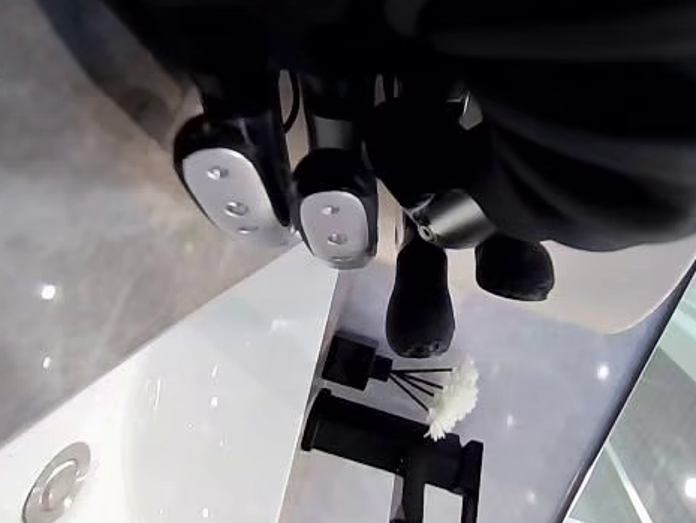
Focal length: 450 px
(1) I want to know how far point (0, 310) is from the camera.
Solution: 9.2 centimetres
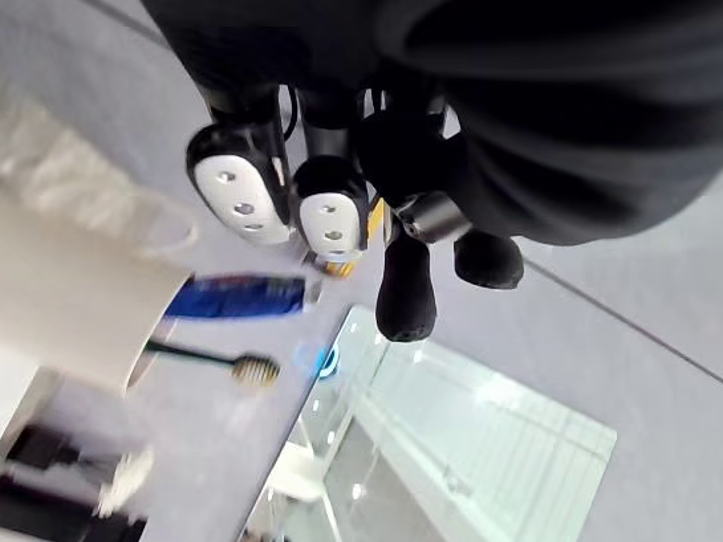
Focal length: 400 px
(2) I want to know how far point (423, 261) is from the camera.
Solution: 12.4 centimetres
